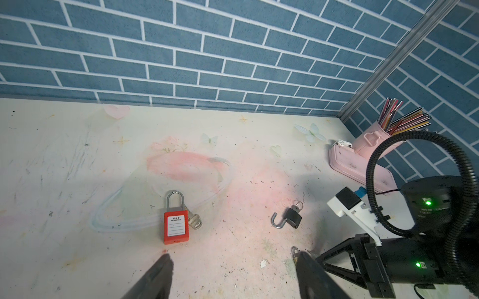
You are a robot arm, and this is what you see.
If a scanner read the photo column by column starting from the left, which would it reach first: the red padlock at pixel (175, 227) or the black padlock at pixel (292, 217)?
the red padlock
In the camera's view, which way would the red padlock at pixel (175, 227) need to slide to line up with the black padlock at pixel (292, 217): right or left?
right
